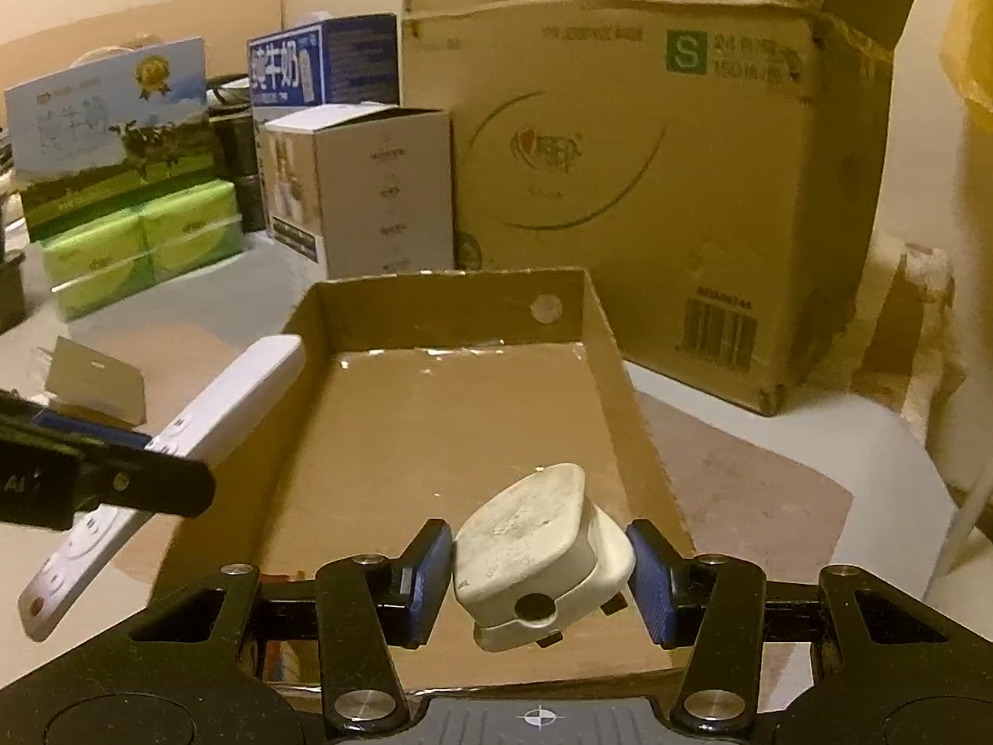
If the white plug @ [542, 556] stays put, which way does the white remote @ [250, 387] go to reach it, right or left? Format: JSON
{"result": "right"}
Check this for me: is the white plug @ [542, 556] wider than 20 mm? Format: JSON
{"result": true}
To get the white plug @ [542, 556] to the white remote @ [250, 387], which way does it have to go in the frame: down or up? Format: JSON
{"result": "up"}
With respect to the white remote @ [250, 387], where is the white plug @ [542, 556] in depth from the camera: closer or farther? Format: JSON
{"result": "closer"}
